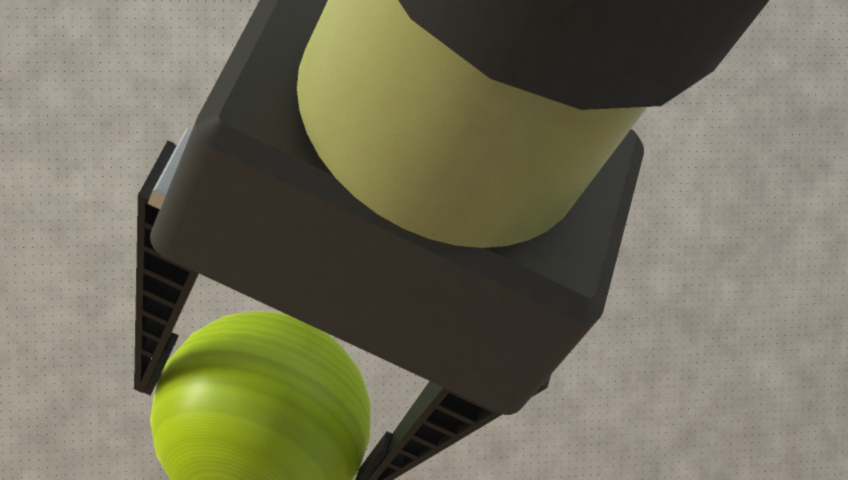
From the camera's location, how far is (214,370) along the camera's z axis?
0.412 meters

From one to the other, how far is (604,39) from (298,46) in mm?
91

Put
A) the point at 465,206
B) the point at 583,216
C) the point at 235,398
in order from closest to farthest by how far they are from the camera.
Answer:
the point at 465,206 < the point at 583,216 < the point at 235,398

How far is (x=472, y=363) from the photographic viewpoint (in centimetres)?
33.4

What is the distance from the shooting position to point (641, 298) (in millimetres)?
2626

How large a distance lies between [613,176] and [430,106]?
0.230 feet

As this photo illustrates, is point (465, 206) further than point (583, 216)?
No

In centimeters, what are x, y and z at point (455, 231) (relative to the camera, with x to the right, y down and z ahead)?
(0.6, -0.2, 30.2)

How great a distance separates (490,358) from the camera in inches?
13.04

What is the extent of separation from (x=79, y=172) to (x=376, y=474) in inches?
80.04

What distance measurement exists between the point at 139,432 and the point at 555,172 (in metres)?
2.241

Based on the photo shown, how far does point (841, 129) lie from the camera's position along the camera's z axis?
8.759 feet

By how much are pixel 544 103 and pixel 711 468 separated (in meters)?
2.508

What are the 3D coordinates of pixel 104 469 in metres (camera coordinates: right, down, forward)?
(-0.498, 0.358, 2.455)

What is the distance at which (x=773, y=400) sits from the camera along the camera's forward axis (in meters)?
2.709

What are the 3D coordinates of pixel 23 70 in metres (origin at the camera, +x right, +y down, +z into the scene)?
(-0.596, -0.252, 2.345)

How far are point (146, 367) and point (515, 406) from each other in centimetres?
12.5

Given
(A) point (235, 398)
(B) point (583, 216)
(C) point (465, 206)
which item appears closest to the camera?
(C) point (465, 206)

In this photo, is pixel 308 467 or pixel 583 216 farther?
pixel 308 467

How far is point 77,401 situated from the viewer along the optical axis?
2.431 metres

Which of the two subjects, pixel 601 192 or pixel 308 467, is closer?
pixel 601 192

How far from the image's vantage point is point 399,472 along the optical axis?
16.48 inches

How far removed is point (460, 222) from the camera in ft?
0.982
